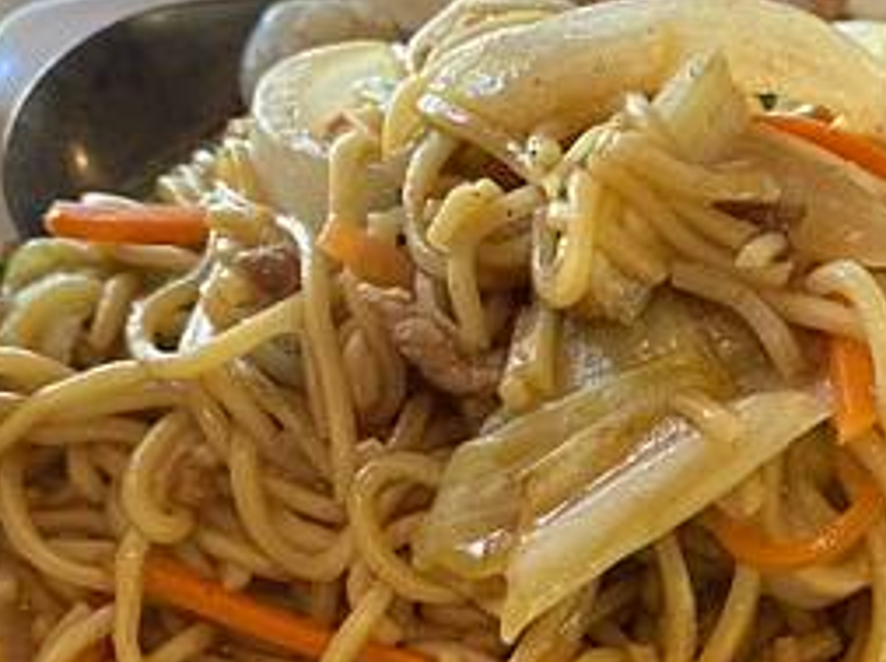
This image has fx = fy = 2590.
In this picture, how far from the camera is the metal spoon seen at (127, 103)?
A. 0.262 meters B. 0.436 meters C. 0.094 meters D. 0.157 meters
B.
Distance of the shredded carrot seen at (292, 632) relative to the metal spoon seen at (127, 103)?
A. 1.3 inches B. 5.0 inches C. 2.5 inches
B.
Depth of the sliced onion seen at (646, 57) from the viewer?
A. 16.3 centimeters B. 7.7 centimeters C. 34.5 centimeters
C.
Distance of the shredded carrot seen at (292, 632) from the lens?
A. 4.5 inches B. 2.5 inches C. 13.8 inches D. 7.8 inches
C.
